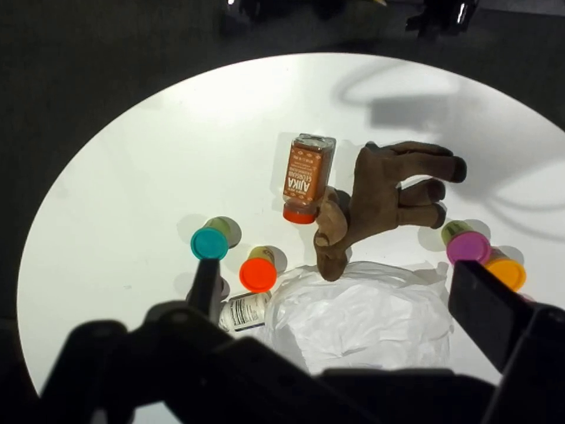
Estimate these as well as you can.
- For this image, determine the depth of the spot at pixel (x=65, y=217).
[1] 216.2 inches
[2] 105.4 inches
[3] 25.0 inches
[4] 51.4 inches
- 3
- closer one? the spot at pixel (x=450, y=156) / the spot at pixel (x=66, y=47)
[1] the spot at pixel (x=66, y=47)
[2] the spot at pixel (x=450, y=156)
- 2
- I need to know: is the spot at pixel (x=360, y=68) over 47 inches from the camera?
[1] Yes
[2] No
- 2
- Need depth of the spot at pixel (x=161, y=258) from the camera.
[1] 46.0 inches
[2] 14.1 inches
[3] 25.5 inches
- 3
